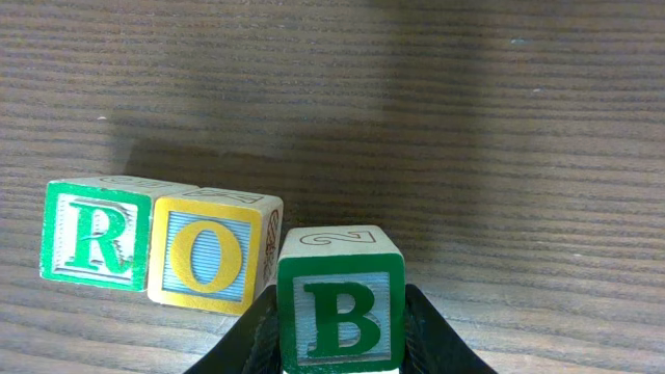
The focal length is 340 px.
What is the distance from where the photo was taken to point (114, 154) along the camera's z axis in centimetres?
11.9

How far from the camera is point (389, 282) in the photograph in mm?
78

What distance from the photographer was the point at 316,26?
0.369 feet

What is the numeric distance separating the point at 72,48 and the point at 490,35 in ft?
0.469

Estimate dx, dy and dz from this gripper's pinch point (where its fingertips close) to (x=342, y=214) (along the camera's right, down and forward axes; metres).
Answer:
(0.003, -0.024, 0.022)

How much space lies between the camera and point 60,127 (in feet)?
0.389

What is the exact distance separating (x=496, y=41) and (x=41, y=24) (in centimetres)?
15.5

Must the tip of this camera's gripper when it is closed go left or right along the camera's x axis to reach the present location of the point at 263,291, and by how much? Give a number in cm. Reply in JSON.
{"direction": "left", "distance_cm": 1.8}

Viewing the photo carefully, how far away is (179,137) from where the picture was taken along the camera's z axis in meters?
0.117

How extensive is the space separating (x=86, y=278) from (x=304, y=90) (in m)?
0.085

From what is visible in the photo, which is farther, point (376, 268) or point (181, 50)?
point (181, 50)

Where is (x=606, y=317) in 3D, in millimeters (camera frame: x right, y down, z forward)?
(95, 45, 117)

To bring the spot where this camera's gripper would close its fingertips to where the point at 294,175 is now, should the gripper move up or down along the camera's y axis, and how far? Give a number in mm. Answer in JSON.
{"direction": "up", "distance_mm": 38}

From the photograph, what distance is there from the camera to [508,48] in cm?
11.1

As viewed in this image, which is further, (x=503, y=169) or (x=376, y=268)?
(x=503, y=169)

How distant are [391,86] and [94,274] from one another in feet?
0.343

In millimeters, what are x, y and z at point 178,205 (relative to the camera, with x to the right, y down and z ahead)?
(-41, 5, 89)

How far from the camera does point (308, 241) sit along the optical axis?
9.1cm

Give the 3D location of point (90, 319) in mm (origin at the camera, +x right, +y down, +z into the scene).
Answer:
(-91, 49, 124)

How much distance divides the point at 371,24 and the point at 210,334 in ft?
0.403

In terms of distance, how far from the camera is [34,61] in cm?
11.7

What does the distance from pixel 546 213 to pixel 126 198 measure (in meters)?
0.130

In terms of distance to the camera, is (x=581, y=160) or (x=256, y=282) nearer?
(x=256, y=282)

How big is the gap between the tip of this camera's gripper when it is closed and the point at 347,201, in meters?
0.037

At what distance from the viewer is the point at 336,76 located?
114 millimetres
